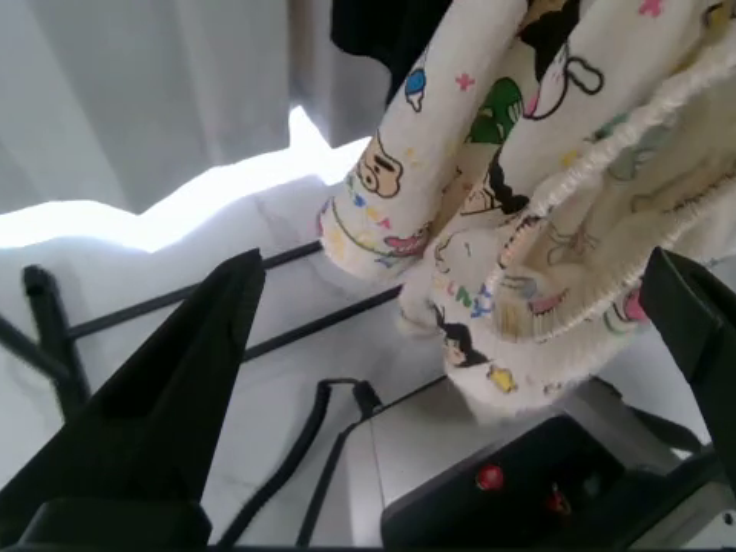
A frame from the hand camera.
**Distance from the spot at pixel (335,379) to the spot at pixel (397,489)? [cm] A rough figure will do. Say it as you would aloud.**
thirty-three centimetres

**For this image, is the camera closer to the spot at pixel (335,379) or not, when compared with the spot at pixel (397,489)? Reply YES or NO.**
NO

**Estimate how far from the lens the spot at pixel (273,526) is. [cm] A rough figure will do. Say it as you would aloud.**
seventy-one centimetres

